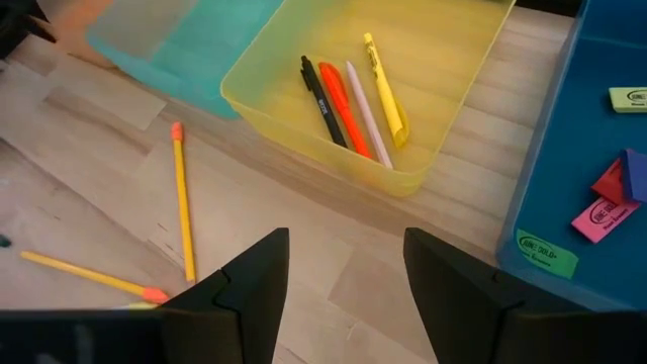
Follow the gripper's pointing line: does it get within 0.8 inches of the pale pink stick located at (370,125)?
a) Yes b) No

b) No

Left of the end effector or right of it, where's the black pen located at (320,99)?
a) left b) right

a) left

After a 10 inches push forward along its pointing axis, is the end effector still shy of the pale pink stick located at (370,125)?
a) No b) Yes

a) No

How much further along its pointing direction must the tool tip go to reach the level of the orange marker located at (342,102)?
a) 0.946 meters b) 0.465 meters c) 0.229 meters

c) 0.229 meters

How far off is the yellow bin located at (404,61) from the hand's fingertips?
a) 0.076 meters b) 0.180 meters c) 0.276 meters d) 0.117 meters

c) 0.276 meters

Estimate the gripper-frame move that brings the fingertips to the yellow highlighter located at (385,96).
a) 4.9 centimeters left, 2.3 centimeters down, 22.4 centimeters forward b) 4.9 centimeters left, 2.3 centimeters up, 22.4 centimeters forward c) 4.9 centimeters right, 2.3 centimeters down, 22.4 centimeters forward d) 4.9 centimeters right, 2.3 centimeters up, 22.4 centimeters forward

d) 4.9 centimeters right, 2.3 centimeters up, 22.4 centimeters forward

